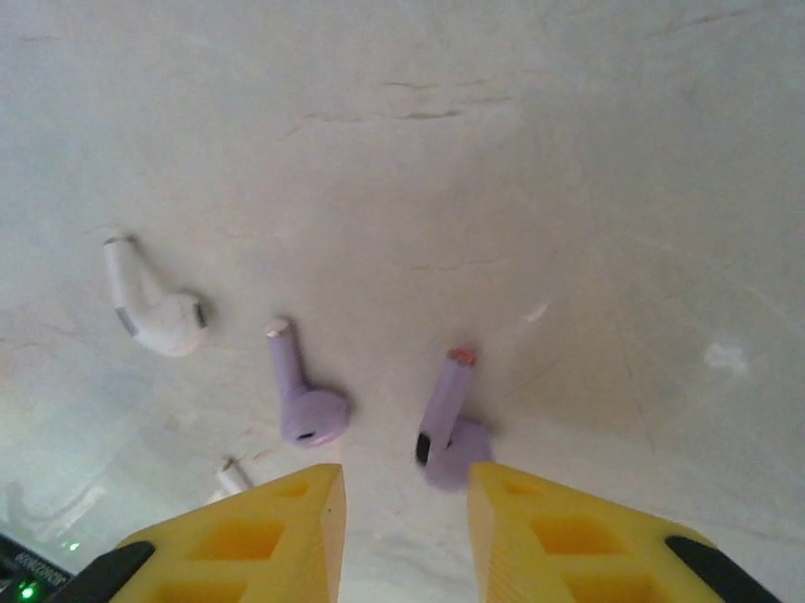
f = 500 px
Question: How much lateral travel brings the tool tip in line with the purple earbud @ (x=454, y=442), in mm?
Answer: 10 mm right

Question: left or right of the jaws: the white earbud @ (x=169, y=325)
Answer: left

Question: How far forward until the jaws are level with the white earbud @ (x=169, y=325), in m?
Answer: ~0.04 m

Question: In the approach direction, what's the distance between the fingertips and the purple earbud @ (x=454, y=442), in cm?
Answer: ~1 cm

